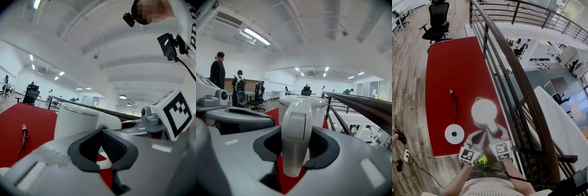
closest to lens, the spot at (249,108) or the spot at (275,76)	the spot at (249,108)
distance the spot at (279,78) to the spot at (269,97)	1.84m
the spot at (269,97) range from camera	3.74m
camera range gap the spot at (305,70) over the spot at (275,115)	4.37m
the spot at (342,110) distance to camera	2.17m
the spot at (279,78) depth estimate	4.55m
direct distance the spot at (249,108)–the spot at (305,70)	5.00m
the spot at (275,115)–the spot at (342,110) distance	2.95m
